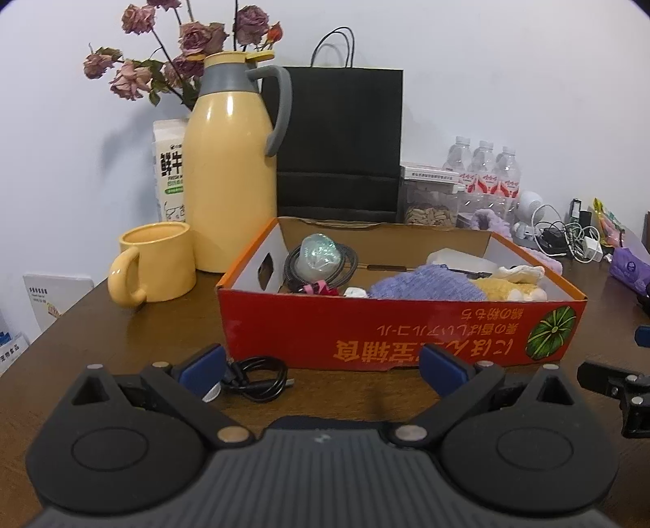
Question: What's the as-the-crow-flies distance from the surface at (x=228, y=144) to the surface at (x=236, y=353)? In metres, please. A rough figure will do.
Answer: 0.26 m

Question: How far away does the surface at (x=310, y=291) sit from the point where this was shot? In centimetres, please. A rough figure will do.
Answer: 33 cm

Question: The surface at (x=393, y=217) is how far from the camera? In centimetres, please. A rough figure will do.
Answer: 54 cm

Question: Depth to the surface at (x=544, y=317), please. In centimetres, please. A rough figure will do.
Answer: 21 cm

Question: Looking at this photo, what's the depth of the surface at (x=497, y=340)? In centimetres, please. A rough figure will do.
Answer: 22 cm

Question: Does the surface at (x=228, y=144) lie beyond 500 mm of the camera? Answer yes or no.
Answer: no

